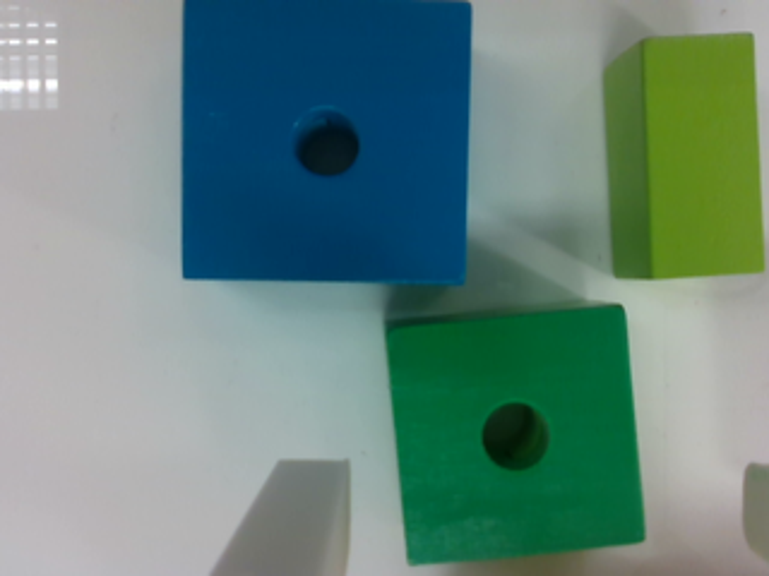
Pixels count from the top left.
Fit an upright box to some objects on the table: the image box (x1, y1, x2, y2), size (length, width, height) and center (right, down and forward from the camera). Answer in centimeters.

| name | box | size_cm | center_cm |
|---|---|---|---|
| green block with hole | [387, 305, 644, 564] | [6.1, 5.9, 2.9] | [3.2, 3.6, 19.8] |

